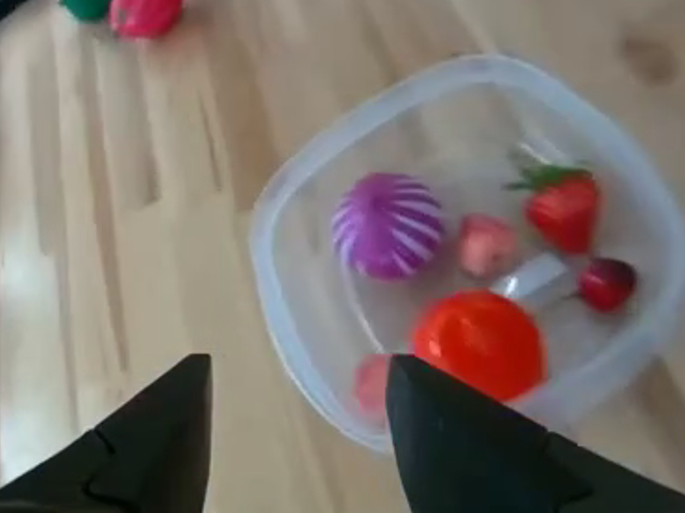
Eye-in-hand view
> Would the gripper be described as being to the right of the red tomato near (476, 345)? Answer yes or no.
no
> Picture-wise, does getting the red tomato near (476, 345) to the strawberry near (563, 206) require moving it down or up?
up
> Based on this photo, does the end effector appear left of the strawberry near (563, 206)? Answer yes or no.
yes
